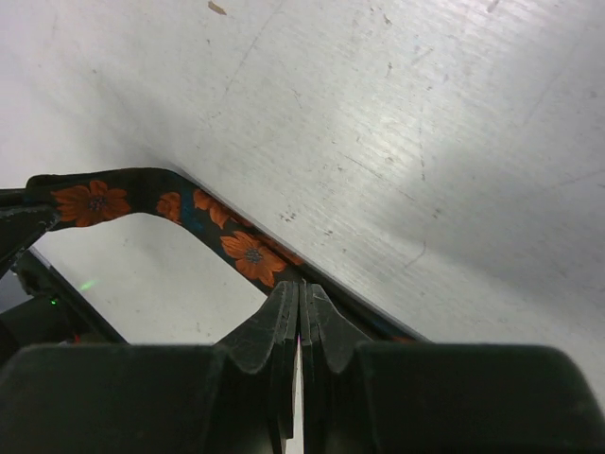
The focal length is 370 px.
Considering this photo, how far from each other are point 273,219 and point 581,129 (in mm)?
147

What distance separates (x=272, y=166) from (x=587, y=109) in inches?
5.40

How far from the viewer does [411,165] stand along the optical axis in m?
0.161

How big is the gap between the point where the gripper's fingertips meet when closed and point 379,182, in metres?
0.060

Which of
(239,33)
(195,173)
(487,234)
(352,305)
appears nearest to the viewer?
(487,234)

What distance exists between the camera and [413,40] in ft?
0.469

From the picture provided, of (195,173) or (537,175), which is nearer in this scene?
(537,175)

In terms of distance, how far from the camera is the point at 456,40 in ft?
0.445

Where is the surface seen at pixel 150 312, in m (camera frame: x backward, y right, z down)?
(-0.340, -0.138, 0.080)

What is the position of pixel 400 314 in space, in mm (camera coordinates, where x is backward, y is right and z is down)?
(-193, 52, 46)

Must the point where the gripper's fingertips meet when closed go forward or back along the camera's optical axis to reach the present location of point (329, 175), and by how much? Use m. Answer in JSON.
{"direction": "forward", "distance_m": 0.036}

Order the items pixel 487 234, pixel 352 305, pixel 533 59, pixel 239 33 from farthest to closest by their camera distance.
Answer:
pixel 352 305 → pixel 239 33 → pixel 487 234 → pixel 533 59

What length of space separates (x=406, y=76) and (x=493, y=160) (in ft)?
0.158

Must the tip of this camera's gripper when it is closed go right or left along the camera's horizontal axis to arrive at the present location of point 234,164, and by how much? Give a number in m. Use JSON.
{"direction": "left", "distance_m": 0.035}

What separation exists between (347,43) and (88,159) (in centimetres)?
24.4

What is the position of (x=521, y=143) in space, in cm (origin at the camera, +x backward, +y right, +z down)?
(-13.6, 8.2, -3.0)

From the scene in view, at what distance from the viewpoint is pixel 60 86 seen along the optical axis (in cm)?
28.5

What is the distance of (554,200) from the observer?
0.450 feet

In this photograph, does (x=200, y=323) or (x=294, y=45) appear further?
(x=200, y=323)

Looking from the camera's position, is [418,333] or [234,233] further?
[234,233]

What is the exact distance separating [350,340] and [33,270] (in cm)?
47.9

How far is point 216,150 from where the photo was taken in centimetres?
22.1

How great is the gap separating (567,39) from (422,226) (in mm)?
85

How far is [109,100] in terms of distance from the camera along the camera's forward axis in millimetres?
260

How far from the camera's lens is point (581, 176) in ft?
0.426

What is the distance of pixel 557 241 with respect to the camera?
0.141 metres

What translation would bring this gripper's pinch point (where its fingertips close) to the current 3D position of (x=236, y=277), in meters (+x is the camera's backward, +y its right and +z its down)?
(-0.105, -0.041, 0.017)
